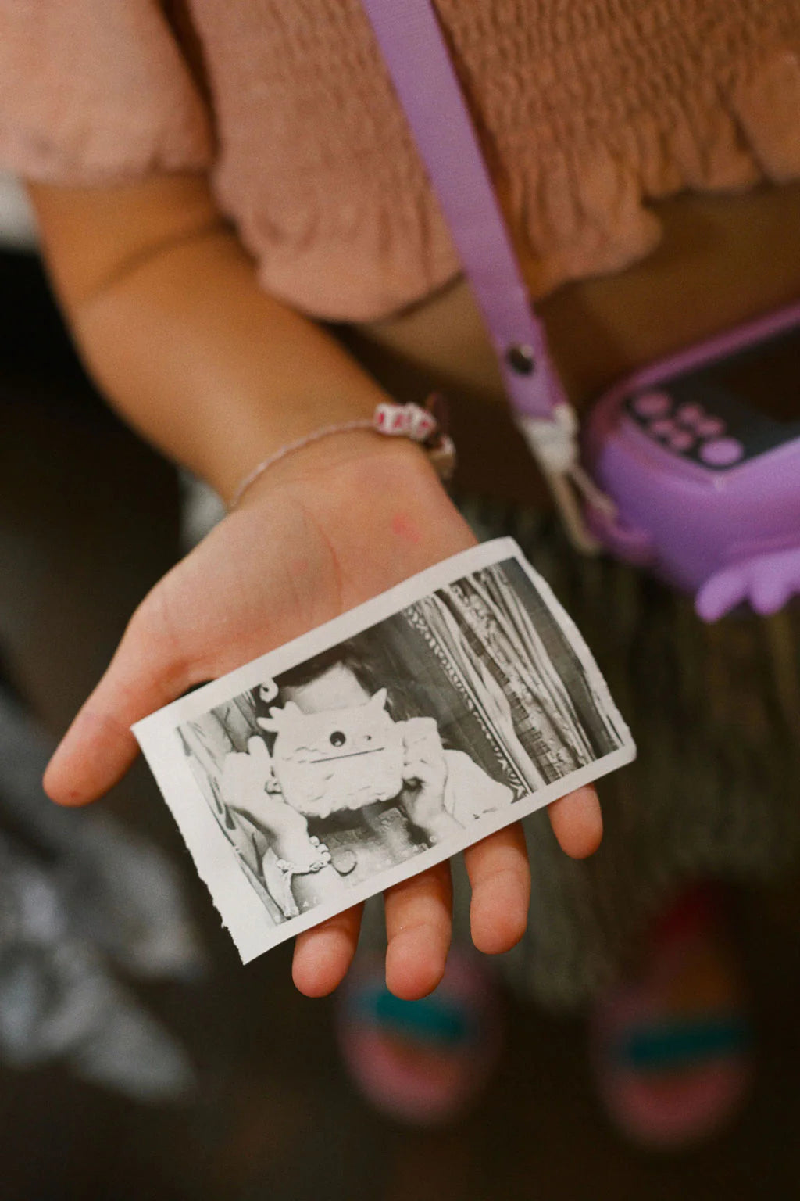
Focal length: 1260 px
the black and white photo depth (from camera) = 0.246 metres
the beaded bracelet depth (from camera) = 0.272 metres
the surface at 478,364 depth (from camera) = 0.290 metres
